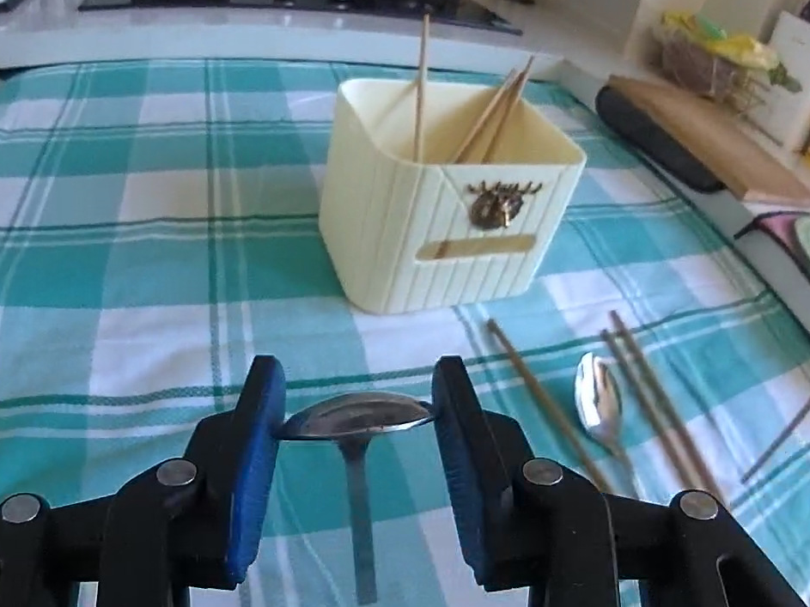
Input: Of the two upright gridlines in a rule-of-thirds overlay, which one, right or left, is more distant from the teal checked cloth at column 84, row 286?
Output: Right.
Input: Suppose a toy car drives from the teal checked cloth at column 84, row 286 straight to the photo's right side. Does it have to cross the middle of the photo?
Output: Yes.
